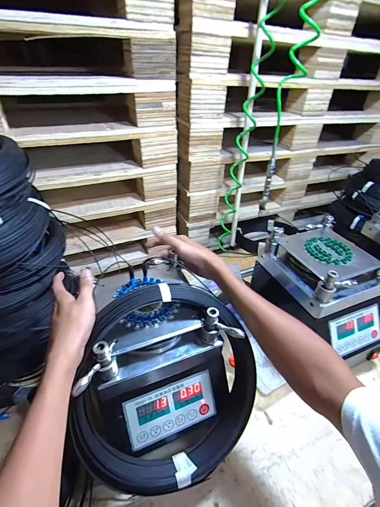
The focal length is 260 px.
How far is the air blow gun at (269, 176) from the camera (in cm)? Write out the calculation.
Opposite edges: (277, 138), (261, 214)
Actual size ≈ 24.6 cm
Size in the image = sqrt((277 - 261)^2 + (214 - 138)^2) = 78 px
Depth = focal length * actual size / size in the image = 260 * 24.6 / 78 = 82.0 cm
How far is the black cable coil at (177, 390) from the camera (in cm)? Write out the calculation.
Opposite edges: (158, 284), (158, 495)
Actual size ≈ 33.4 cm
Size in the image = 495 - 284 = 211 px
Depth = focal length * actual size / size in the image = 260 * 33.4 / 211 = 41.2 cm
